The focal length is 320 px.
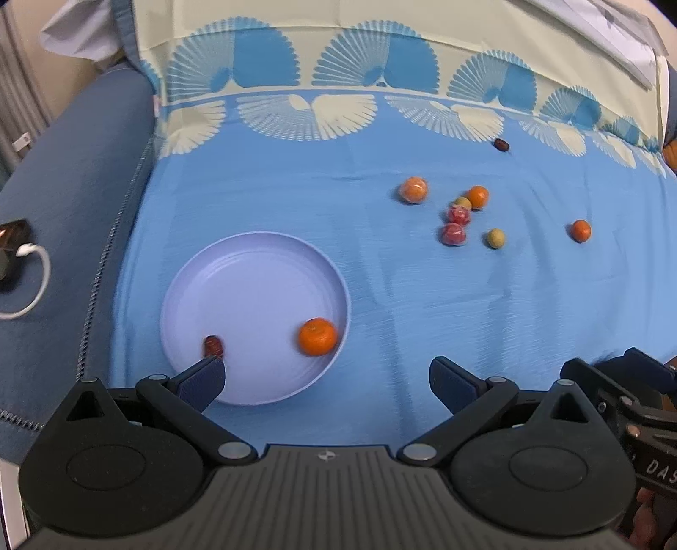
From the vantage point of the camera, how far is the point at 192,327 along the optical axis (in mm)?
313

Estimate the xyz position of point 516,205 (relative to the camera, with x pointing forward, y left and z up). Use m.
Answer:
(0.436, -0.302, 0.125)

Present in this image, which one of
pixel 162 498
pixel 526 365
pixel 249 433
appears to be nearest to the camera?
pixel 162 498

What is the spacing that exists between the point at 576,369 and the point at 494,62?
71.9 cm

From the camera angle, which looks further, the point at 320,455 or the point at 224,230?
the point at 224,230

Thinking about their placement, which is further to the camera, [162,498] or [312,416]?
[312,416]

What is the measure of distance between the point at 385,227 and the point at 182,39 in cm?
51.4

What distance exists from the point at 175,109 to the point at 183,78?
0.221ft

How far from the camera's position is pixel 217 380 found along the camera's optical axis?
0.405ft

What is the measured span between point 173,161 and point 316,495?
56.2 cm

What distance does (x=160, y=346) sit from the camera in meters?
0.30

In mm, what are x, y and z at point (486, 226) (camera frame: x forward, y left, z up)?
(411, -227, 81)

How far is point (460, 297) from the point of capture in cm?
34.9

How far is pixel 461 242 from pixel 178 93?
0.57m

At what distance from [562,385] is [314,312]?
0.27 metres

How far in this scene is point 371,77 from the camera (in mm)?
547

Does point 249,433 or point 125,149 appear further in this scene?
point 125,149

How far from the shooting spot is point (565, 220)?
0.43m

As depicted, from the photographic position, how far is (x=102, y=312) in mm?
297

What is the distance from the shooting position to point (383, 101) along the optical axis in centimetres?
56.7

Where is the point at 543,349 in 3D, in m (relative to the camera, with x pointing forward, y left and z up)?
(0.309, -0.257, -0.081)

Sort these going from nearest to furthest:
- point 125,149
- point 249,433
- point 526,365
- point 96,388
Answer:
point 96,388, point 249,433, point 526,365, point 125,149

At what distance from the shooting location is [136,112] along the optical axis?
0.41m
